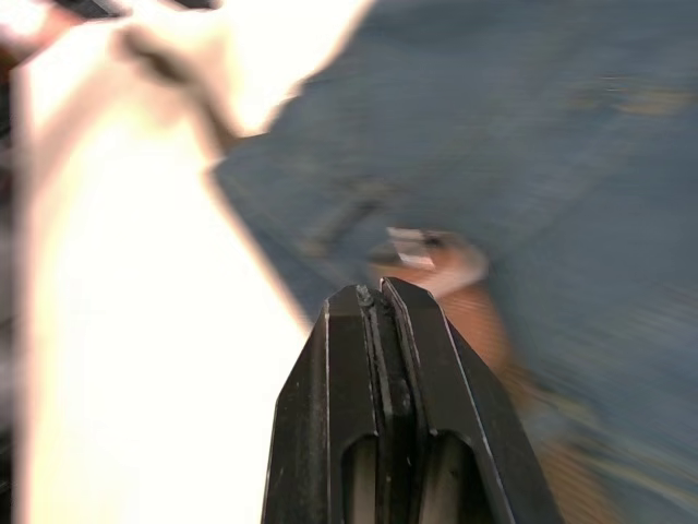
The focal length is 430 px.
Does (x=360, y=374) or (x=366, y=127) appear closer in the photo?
(x=360, y=374)

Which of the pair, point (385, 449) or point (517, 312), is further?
point (517, 312)

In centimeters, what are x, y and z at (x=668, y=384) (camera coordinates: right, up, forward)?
(11.6, -4.7, 15.2)

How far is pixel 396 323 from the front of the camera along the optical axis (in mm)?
74

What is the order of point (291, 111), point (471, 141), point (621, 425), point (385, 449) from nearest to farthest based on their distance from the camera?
point (385, 449)
point (621, 425)
point (471, 141)
point (291, 111)

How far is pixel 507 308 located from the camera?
0.189 meters

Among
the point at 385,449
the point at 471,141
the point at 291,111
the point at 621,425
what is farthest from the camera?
the point at 291,111

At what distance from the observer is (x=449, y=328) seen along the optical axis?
0.232 feet

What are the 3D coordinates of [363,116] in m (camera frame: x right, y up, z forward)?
(0.010, 0.097, 0.293)

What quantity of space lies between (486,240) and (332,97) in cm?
17.1

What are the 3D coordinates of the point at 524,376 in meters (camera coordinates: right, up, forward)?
(0.071, -0.049, 0.173)

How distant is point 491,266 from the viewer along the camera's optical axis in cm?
20.1

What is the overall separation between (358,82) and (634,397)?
10.15 inches

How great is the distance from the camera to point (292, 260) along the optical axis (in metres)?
0.261

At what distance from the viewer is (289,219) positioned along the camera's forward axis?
27.5 centimetres

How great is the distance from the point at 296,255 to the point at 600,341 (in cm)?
16.5

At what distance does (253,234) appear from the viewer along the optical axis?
0.287 meters

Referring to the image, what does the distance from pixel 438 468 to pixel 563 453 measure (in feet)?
0.422

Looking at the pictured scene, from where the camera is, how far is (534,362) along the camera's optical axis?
0.570ft

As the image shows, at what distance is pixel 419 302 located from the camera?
0.076m

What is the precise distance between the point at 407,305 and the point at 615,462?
12.8cm

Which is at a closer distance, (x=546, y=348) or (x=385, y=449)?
(x=385, y=449)

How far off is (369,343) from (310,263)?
18.5 centimetres
